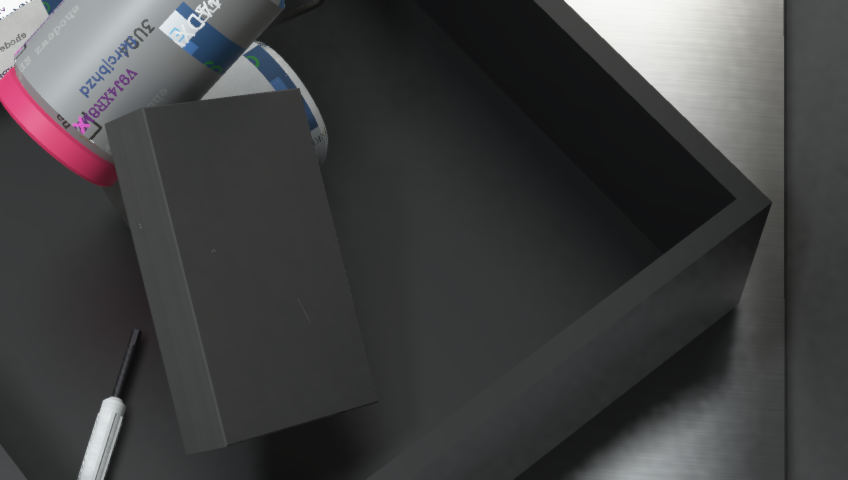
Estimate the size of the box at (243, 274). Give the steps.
Real size ≈ 17.3 cm
Endpoints: (200, 100), (282, 429)
Size in pixels = sqrt((282 - 200)^2 + (429 - 100)^2) = 339 px
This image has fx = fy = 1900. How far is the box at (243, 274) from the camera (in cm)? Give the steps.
Distance = focal length * real size / size in pixels = 1900 * 17.3 / 339 = 97.0 cm
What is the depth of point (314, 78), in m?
1.168
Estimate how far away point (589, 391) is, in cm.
102.2
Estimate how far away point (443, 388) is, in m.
1.070
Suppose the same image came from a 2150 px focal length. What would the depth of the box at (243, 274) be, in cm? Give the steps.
Distance = focal length * real size / size in pixels = 2150 * 17.3 / 339 = 109.7 cm
